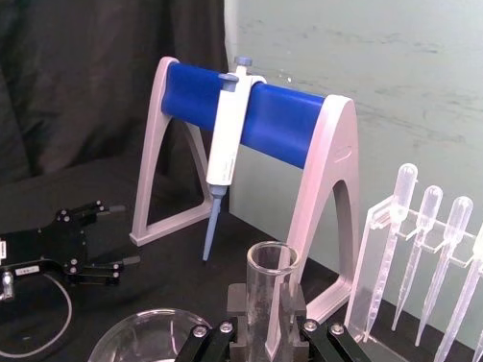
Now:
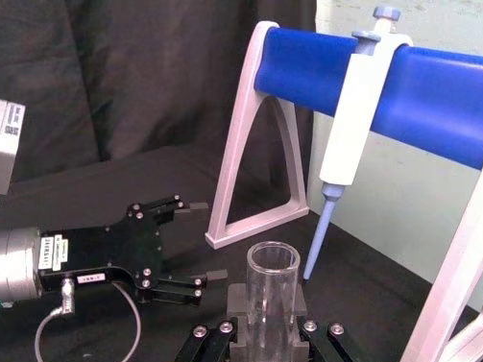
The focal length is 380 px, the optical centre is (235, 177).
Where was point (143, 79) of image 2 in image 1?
[70, 100]
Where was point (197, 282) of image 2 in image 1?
[115, 267]
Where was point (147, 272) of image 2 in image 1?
[74, 261]
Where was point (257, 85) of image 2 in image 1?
[163, 109]
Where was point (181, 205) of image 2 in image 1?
[102, 208]
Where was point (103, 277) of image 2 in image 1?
[37, 268]
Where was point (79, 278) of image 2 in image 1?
[17, 271]
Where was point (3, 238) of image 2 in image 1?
out of view
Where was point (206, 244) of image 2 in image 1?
[131, 242]
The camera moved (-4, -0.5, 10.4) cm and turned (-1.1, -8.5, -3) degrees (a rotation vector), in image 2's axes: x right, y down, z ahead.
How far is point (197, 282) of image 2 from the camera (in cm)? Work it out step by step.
Match in image 1: (115, 267)
Lens distortion: small
Corrected for the turn = (115, 267) rotated by (1.1, 8.5, 3) degrees = (171, 252)
Disparity in y = 252 - 282 = -30 px
Pixels from centre = 252 - 177 = 75 px
Depth = (focal length · move down - pixels from centre · move ahead) / disparity = (380 · (-0.5) - 75 · 10.4) / (-30) = (-190 - 780) / (-30) = -970 / (-30) = 32.3 cm
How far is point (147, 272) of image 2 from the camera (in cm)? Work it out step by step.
Match in image 1: (74, 261)
Lens distortion: small
Corrected for the turn = (74, 261) rotated by (1.1, 8.5, 3) degrees = (134, 243)
Disparity in y = 243 - 272 = -29 px
Pixels from centre = 243 - 177 = 66 px
Depth = (focal length · move down - pixels from centre · move ahead) / disparity = (380 · (-0.5) - 66 · 10.4) / (-29) = (-190 - 686.4) / (-29) = -876.4 / (-29) = 30.2 cm
